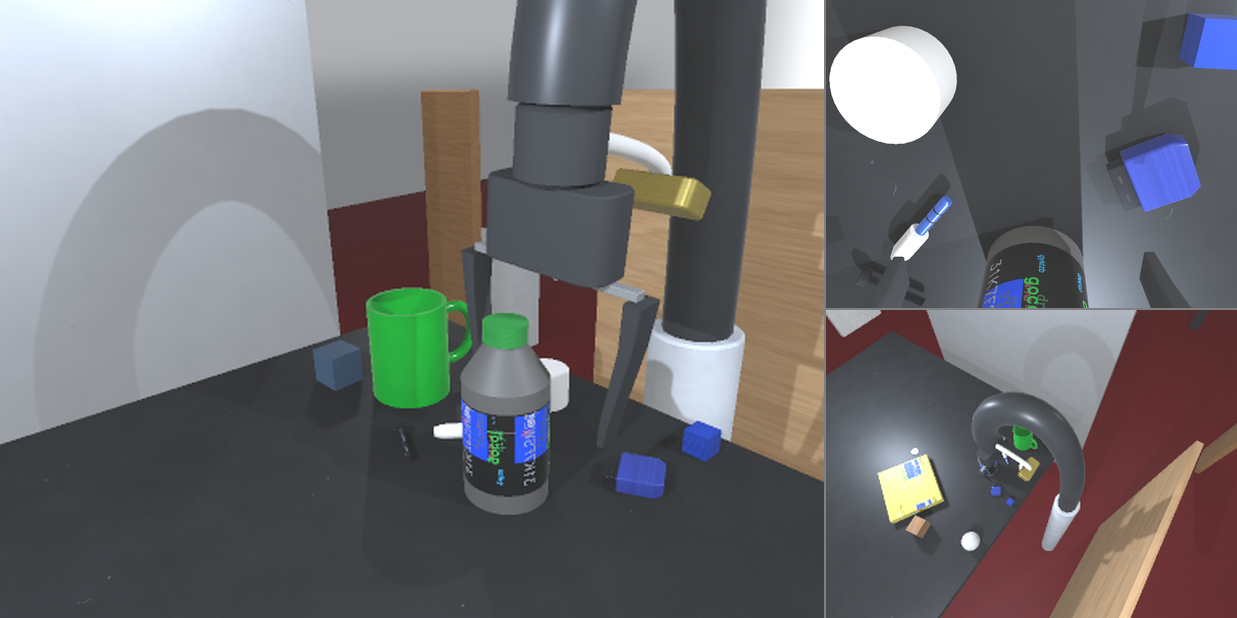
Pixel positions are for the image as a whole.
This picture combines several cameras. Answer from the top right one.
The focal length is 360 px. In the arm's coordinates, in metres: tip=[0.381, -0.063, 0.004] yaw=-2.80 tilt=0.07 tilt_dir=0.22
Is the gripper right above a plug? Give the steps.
Plug: pixel (919, 231)
Spot straight below the gripper: (1029, 209)
Offset right in the image: about -0.063 m
Offset up in the image: about -0.010 m
Image right, in the arm's axes = (cos(yaw), sin(yaw)) = (cos(-2.80), sin(-2.80)) = (-0.942, -0.335)
Image up, in the arm's axes = (-sin(yaw), cos(yaw)) = (0.335, -0.942)
Move = offset right * image right + offset up * image up = -0.063 * (-0.942, -0.335) + (-0.010) * (0.335, -0.942) = (0.056, 0.031) m
New position = tip + move = (0.381, -0.063) + (0.056, 0.031) = (0.437, -0.032) m
Length of the move = sqrt(0.056^2 + 0.031^2) = 0.064 m
Lined up (within 0.02 m)? 0.064 >= 0.02, so no
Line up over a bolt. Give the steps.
Bolt: pixel (874, 280)
Spot straight below the gripper: (1029, 209)
Offset right in the image: about -0.098 m
Offset up in the image: about -0.052 m
Image right, in the arm's axes = (cos(yaw), sin(yaw)) = (cos(-2.80), sin(-2.80)) = (-0.942, -0.335)
Image up, in the arm's axes = (-sin(yaw), cos(yaw)) = (0.335, -0.942)
Move = offset right * image right + offset up * image up = -0.098 * (-0.942, -0.335) + (-0.052) * (0.335, -0.942) = (0.075, 0.082) m
New position = tip + move = (0.381, -0.063) + (0.075, 0.082) = (0.456, 0.019) m
Length of the move = sqrt(0.075^2 + 0.082^2) = 0.111 m
Lined up already (within 0.02 m)? 0.111 >= 0.02, so no
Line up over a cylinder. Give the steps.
Cylinder: pixel (893, 83)
Spot straight below the gripper: (1029, 209)
Offset right in the image: about -0.053 m
Offset up in the image: about 0.081 m
Image right, in the arm's axes = (cos(yaw), sin(yaw)) = (cos(-2.80), sin(-2.80)) = (-0.942, -0.335)
Image up, in the arm's axes = (-sin(yaw), cos(yaw)) = (0.335, -0.942)
Move = offset right * image right + offset up * image up = -0.053 * (-0.942, -0.335) + 0.081 * (0.335, -0.942) = (0.077, -0.059) m
New position = tip + move = (0.381, -0.063) + (0.077, -0.059) = (0.458, -0.122) m
Length of the move = sqrt(0.077^2 + (-0.059)^2) = 0.097 m
Lined up already (within 0.02 m)? 0.097 >= 0.02, so no
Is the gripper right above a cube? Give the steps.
Cube: pixel (1210, 42)
Spot straight below the gripper: (1029, 209)
Offset right in the image: about 0.074 m
Offset up in the image: about 0.097 m
Image right, in the arm's axes = (cos(yaw), sin(yaw)) = (cos(-2.80), sin(-2.80)) = (-0.942, -0.335)
Image up, in the arm's axes = (-sin(yaw), cos(yaw)) = (0.335, -0.942)
Move = offset right * image right + offset up * image up = 0.074 * (-0.942, -0.335) + 0.097 * (0.335, -0.942) = (-0.037, -0.116) m
New position = tip + move = (0.381, -0.063) + (-0.037, -0.116) = (0.344, -0.179) m
Length of the move = sqrt((-0.037)^2 + (-0.116)^2) = 0.122 m
Lined up (within 0.02 m)? 0.122 >= 0.02, so no
